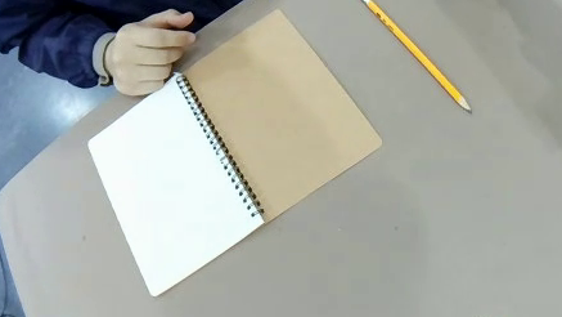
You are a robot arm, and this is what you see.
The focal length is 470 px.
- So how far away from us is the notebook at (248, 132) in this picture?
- 47.4 centimetres from the camera.
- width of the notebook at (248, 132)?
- 27.7 centimetres, roughly.
